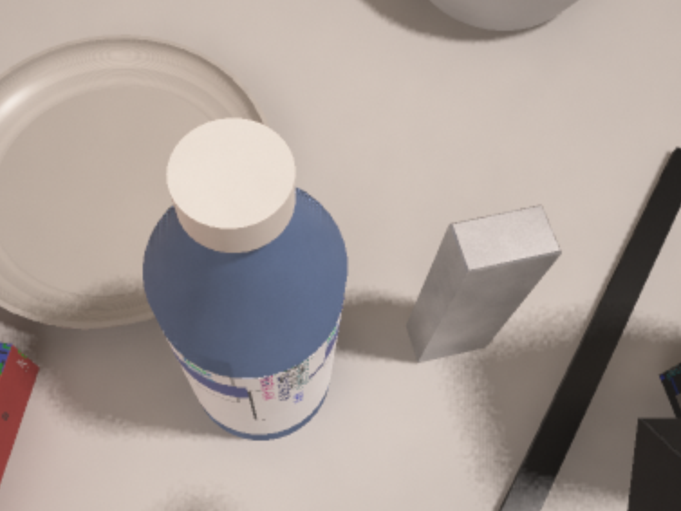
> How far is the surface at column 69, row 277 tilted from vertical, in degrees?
90°
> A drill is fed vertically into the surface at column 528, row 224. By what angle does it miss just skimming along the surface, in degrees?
90°
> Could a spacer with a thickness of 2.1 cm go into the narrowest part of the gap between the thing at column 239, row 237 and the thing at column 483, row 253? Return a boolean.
True
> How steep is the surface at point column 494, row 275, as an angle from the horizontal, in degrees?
89°
